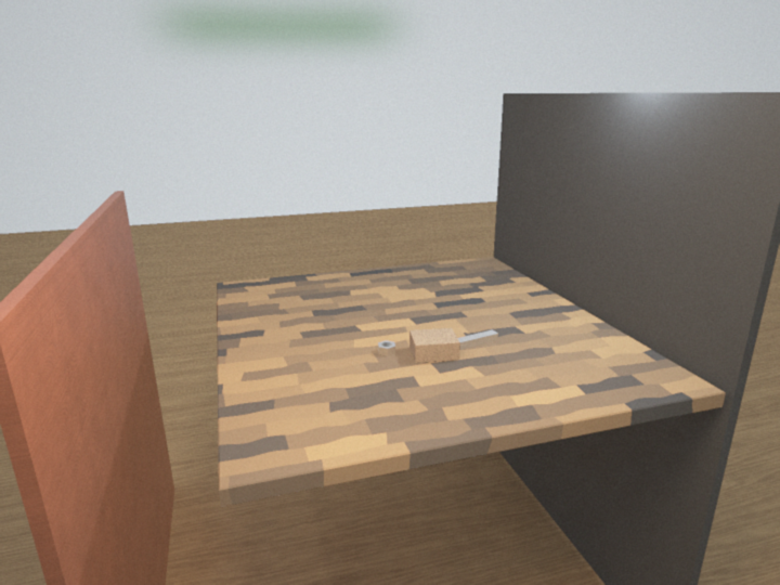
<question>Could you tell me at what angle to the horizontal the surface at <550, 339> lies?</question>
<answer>0°</answer>
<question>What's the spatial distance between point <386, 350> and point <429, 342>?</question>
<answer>0.088 m</answer>
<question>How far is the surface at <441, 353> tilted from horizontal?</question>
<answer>90°</answer>
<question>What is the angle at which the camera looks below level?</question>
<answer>20°</answer>
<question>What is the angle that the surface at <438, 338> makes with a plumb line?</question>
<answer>89°</answer>
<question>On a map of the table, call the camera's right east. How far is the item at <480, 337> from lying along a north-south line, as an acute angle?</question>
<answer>63°</answer>
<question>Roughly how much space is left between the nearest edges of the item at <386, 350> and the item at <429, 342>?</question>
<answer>0.031 m</answer>
